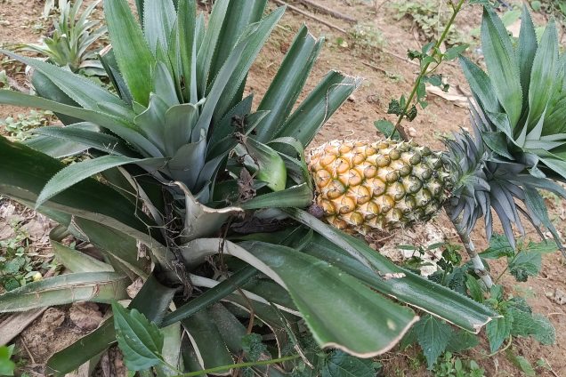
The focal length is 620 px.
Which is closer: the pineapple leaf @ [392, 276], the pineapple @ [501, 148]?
The pineapple leaf

